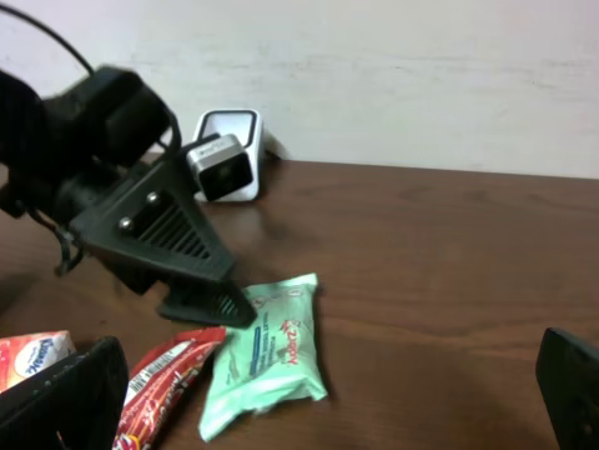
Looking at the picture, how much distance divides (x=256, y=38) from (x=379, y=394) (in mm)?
487

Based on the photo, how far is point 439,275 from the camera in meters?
0.380

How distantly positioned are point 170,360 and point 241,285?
0.118 m

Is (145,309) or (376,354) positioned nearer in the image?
(376,354)

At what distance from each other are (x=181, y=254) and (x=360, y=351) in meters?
0.161

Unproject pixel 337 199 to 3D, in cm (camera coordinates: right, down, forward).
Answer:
(5.0, -3.3, 52.4)

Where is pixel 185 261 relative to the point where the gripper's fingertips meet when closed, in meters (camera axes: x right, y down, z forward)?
(-0.068, -0.014, 0.130)

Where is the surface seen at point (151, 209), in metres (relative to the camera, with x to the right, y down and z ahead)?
(-0.082, -0.009, 0.231)

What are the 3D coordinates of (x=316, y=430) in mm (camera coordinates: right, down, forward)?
(11, 131, 258)

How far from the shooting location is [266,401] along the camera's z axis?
252 mm

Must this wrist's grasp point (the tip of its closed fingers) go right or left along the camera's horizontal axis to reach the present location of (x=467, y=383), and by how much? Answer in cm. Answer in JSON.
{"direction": "right", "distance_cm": 11.3}

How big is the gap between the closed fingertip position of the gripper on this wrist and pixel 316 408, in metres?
0.198

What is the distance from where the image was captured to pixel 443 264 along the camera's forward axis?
39.5 centimetres

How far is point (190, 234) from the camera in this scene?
0.230m

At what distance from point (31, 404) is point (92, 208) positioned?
182 millimetres

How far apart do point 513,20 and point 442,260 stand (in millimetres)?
319

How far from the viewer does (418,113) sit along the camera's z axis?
559 mm

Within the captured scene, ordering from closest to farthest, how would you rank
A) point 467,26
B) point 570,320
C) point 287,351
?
point 287,351 → point 570,320 → point 467,26

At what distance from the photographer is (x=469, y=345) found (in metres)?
0.307

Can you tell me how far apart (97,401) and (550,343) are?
98mm

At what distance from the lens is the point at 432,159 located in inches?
23.14

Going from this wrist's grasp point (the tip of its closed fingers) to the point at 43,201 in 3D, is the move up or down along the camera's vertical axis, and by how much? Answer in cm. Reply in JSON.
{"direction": "up", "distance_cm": 5.0}

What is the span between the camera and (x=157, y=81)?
63.5cm

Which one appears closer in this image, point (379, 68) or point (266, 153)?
point (379, 68)

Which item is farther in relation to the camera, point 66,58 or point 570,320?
point 66,58

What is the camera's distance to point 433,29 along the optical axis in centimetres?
50.3

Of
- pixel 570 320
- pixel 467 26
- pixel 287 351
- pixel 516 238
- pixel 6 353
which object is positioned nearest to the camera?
pixel 287 351
